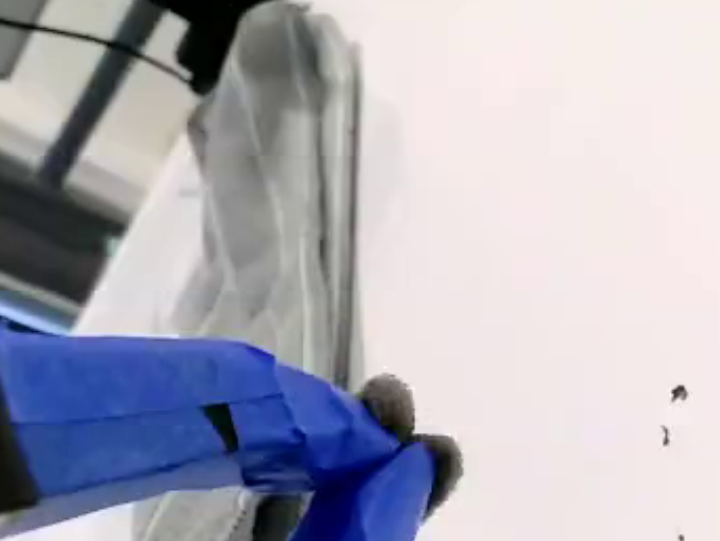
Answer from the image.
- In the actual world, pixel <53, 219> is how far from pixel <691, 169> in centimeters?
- Close to 173.1 cm.
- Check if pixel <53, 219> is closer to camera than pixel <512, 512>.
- no
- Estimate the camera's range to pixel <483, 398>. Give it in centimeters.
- It's 20.4 cm away.
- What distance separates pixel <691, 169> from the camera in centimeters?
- Close to 17.4 cm.
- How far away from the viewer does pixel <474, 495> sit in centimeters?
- Somewhere near 19.3 cm.
